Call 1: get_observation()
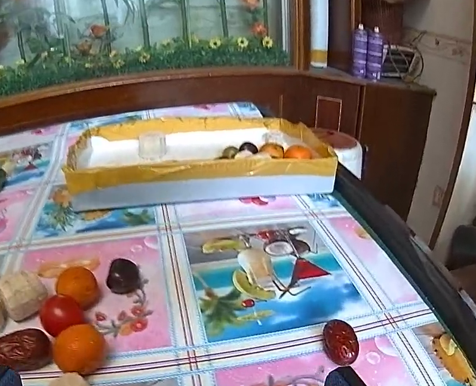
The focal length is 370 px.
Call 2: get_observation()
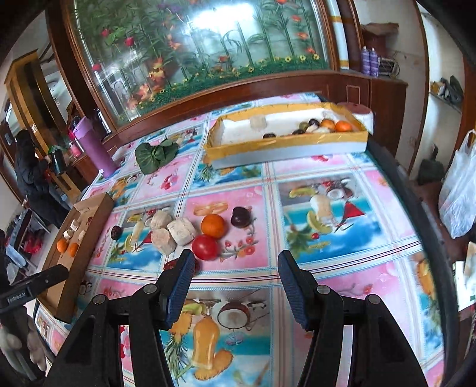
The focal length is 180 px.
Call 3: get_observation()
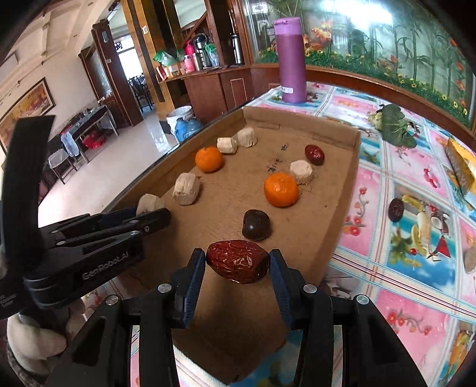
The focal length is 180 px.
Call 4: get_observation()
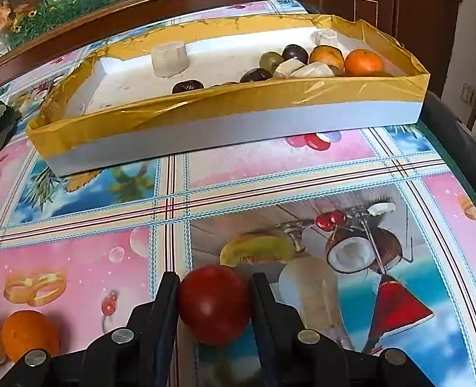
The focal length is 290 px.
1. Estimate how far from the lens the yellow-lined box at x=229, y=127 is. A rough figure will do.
18cm
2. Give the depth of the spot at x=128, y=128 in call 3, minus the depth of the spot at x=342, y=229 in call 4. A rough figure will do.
284cm
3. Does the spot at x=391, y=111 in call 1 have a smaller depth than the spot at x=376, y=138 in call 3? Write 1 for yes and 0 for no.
0
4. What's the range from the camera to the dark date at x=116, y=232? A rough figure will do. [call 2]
28cm
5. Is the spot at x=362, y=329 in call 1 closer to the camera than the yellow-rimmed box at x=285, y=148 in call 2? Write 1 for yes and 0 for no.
1
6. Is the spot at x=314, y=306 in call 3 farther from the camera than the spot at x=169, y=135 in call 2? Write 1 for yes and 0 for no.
0
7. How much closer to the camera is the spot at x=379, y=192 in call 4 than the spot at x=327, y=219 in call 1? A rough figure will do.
20cm
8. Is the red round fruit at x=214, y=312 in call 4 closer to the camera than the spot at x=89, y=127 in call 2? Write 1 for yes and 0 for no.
1
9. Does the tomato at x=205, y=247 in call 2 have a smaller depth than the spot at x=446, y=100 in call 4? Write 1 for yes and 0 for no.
1
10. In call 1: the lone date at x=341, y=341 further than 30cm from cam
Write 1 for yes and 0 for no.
0
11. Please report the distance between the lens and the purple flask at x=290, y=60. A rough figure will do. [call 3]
29cm
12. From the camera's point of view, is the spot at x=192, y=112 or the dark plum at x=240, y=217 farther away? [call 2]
The spot at x=192, y=112
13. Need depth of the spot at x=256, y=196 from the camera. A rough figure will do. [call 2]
26cm
